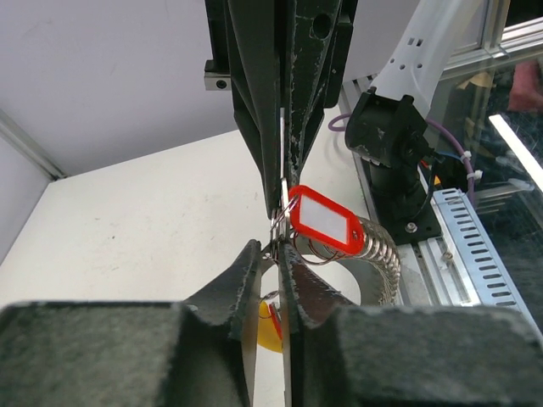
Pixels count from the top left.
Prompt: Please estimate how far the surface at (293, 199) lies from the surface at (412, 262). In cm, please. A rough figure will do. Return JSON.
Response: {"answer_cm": 32}

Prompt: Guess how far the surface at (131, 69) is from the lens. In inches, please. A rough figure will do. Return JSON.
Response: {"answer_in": 26}

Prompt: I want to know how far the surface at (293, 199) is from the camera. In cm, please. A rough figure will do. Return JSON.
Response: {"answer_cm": 14}

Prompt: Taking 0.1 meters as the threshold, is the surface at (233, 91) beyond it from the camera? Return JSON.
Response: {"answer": true}

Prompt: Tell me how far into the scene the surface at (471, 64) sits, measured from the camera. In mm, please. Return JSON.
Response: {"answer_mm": 604}

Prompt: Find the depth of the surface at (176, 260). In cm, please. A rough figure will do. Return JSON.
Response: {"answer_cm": 52}

